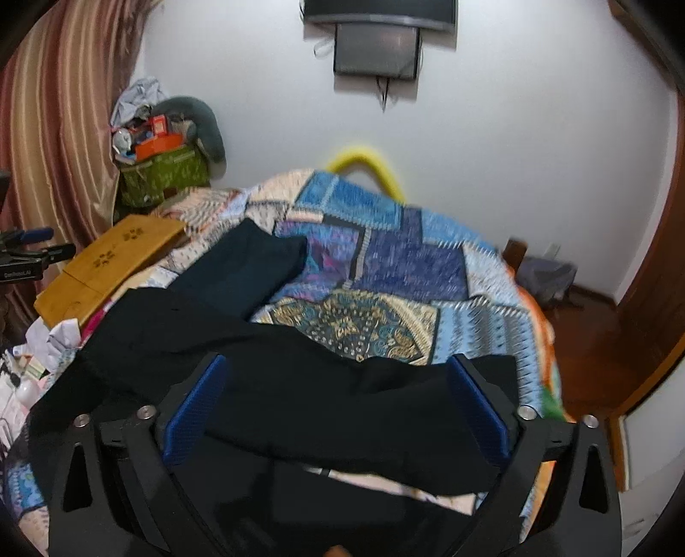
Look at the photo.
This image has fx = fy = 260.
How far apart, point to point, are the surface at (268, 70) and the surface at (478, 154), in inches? Roughly 47 inches in a straight line.
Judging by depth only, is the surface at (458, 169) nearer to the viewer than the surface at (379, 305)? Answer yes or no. no
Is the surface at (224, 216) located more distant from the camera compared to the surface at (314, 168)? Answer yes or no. no
